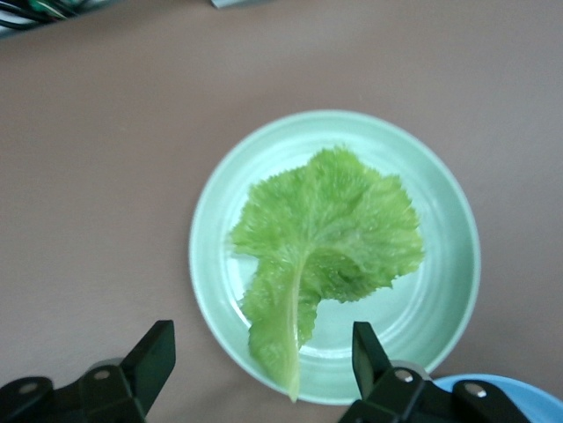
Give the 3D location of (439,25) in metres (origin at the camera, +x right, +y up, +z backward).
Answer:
(0.142, 0.174, -0.309)

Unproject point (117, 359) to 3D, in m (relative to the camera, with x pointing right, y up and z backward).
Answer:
(-0.108, -0.094, -0.220)

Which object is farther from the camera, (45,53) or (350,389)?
(45,53)

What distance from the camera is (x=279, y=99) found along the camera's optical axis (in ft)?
0.922

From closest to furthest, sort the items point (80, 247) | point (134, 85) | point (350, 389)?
point (350, 389) → point (80, 247) → point (134, 85)

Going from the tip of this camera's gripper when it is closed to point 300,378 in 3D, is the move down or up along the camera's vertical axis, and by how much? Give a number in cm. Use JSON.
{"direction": "down", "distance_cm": 4.2}

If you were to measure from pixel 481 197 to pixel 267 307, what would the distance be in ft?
0.634

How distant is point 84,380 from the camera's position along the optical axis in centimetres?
10.6

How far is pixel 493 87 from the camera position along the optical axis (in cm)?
29.8

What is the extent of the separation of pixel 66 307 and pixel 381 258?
0.720ft

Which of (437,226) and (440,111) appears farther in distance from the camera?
(440,111)

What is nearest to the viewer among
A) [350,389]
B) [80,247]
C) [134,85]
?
[350,389]

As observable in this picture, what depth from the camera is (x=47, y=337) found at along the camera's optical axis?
0.231 metres

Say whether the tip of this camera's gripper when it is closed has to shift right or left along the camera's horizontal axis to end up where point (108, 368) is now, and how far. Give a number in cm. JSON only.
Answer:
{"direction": "left", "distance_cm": 4.7}

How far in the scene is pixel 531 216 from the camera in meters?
0.275

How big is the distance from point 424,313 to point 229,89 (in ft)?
0.752

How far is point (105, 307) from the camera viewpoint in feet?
0.780

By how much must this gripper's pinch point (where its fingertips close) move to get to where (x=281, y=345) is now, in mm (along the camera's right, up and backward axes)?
(9, -21, -53)

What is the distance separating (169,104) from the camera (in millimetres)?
274

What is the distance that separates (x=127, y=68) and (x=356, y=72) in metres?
0.191

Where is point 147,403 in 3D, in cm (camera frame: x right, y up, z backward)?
(-5.0, -6.8, -12.2)

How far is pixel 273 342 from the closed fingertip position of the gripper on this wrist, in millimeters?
58

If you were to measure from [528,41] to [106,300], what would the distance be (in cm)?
42.0

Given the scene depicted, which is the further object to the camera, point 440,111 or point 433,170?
point 440,111

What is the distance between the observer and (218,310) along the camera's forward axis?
0.724 ft

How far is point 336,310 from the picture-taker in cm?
23.9

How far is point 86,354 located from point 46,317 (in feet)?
0.127
